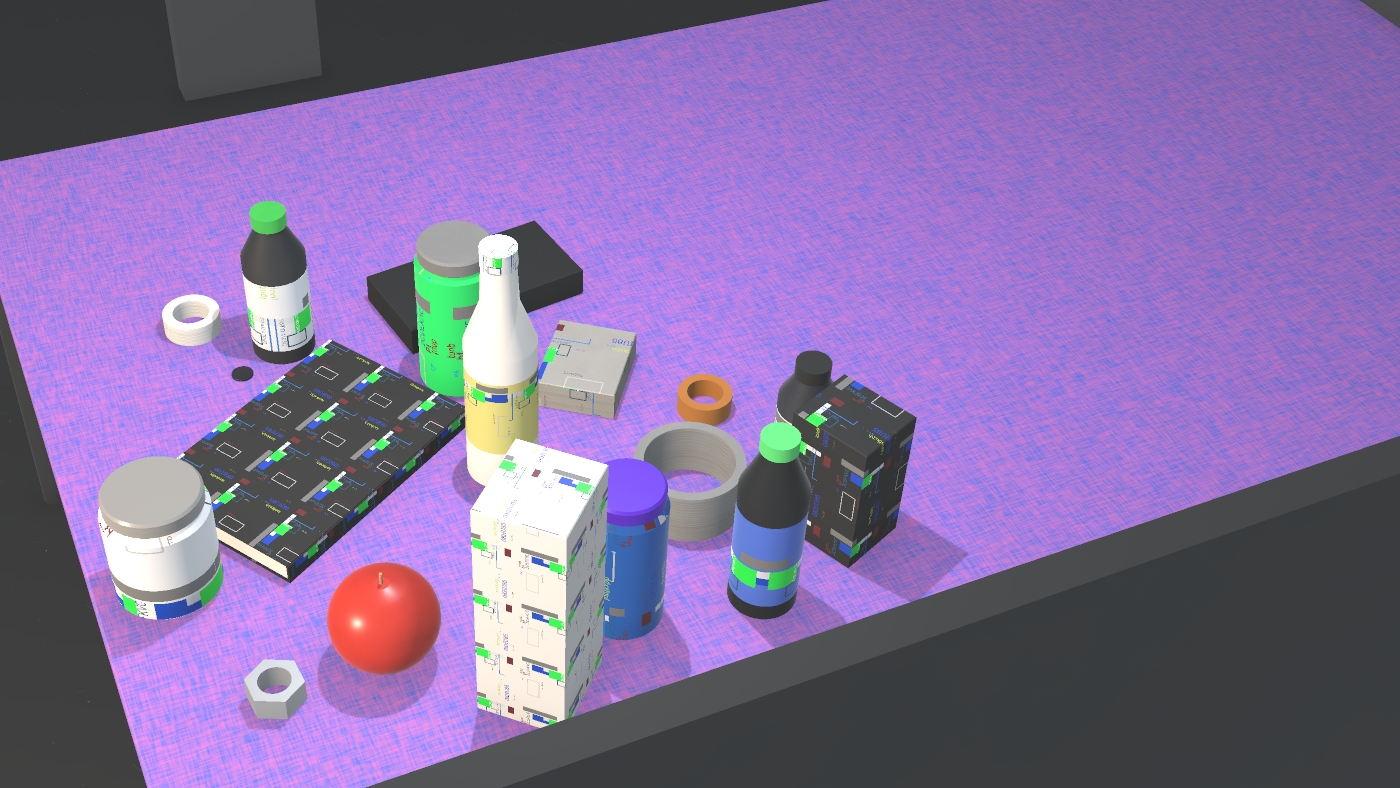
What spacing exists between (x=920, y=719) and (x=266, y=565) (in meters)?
0.77

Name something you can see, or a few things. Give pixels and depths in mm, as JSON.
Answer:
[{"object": "book", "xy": [317, 455], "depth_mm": 1471}]

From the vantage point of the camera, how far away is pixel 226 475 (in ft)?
4.75

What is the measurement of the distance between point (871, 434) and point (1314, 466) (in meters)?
0.57

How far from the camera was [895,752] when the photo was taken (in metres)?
0.78

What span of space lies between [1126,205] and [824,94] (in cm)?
35.8

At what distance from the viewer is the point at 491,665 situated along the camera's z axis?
1.27 m

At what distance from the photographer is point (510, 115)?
190.2 centimetres

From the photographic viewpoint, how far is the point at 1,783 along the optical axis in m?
2.01

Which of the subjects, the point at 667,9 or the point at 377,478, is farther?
the point at 667,9

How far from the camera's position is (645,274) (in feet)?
5.61

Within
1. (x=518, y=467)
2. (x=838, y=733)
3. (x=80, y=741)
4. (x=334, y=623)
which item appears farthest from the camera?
(x=80, y=741)

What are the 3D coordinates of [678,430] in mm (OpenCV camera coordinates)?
(-18, 30, 1480)

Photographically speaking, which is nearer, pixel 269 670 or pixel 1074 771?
pixel 1074 771

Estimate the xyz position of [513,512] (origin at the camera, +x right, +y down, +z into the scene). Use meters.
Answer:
(-0.123, 0.078, 1.172)

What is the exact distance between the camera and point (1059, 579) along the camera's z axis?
0.76 metres

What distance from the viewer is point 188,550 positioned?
131.5 cm

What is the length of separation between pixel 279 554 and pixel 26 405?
988 millimetres
